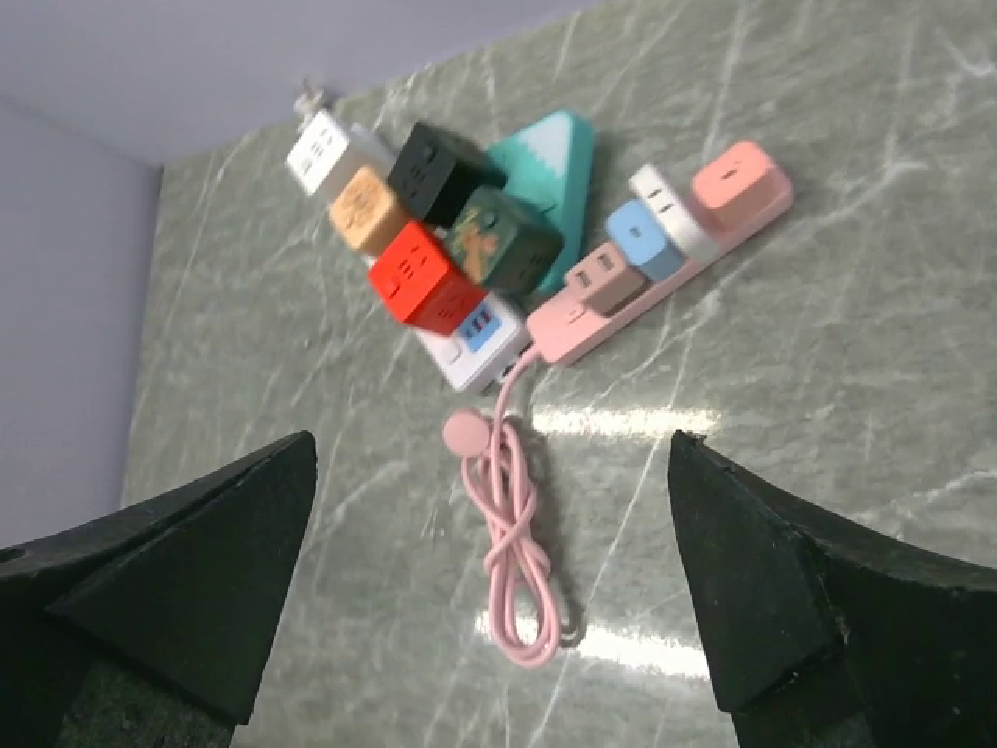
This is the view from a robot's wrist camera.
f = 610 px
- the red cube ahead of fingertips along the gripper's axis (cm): 24.8
